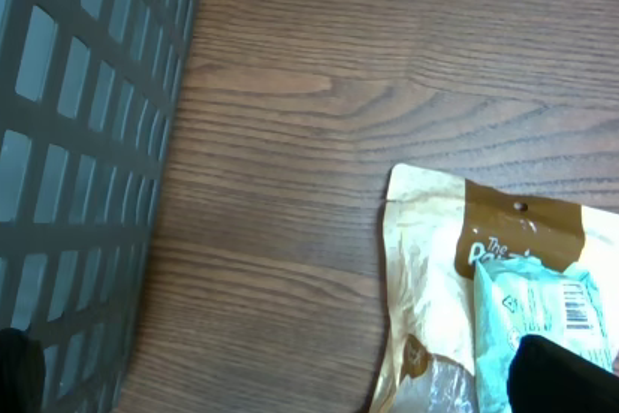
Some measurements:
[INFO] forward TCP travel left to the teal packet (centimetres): 12.6
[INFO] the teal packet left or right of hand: right
